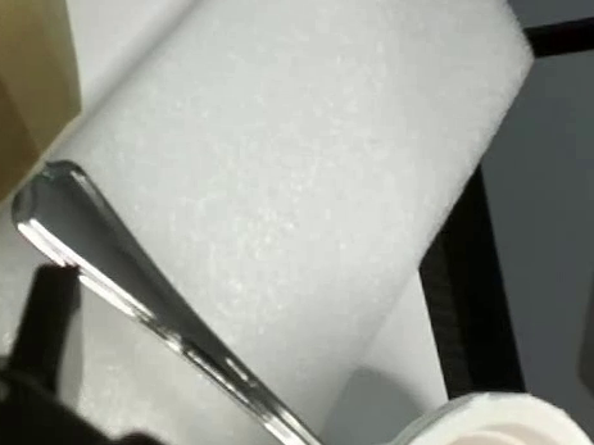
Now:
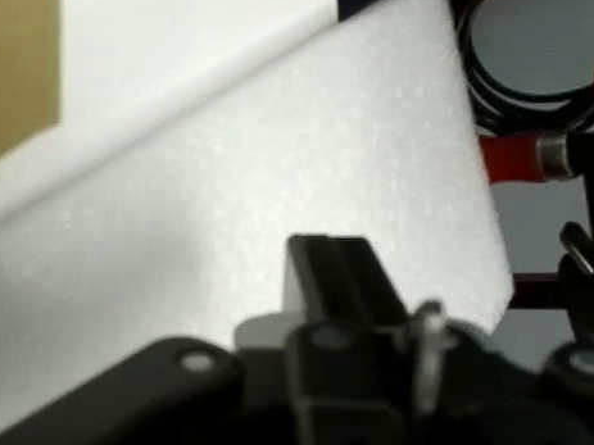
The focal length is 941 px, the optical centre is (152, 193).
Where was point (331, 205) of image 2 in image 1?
[318, 65]
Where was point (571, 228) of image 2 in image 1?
out of view
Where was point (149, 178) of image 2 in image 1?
[144, 106]
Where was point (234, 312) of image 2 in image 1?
[236, 183]
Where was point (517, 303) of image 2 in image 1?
[583, 46]
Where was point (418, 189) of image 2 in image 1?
[413, 14]
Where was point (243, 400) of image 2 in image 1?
on the gripper
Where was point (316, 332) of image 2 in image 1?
on the gripper
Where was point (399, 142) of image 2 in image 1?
out of view
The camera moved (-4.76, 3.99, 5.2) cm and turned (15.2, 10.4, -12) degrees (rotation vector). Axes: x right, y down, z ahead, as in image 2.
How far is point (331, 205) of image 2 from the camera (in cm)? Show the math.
Same point in image 1: (318, 65)
Lens distortion: small
Without the rotation = (318, 65) rotated by (-15.2, -10.4, 12) degrees = (142, 334)
Disparity in x = 142 − 331 = -189 px
Pixels from centre = 142 − 152 = -10 px
Depth = (focal length × move right − pixels from centre × move ahead) ÷ disparity = (941 × (-4.76) − (-10) × 5.2) ÷ (-189) = (-4479.16 − (-52)) ÷ (-189) = -4427.16 ÷ (-189) = 23.4 cm
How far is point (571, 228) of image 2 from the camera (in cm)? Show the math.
Same point in image 1: out of view, so can't triangulate
Depth ≈ 40.0 cm
